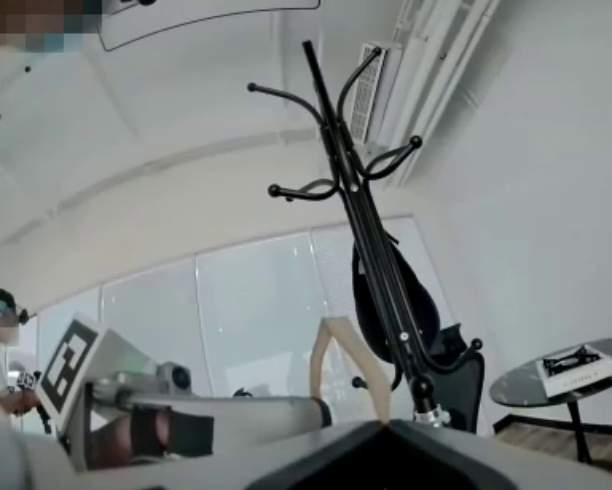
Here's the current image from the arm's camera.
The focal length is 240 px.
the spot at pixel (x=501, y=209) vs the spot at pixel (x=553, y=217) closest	the spot at pixel (x=553, y=217)
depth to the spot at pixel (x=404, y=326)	0.9 ft
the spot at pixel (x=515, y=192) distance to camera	4.4 ft
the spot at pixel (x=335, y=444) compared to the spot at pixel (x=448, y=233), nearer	the spot at pixel (x=335, y=444)
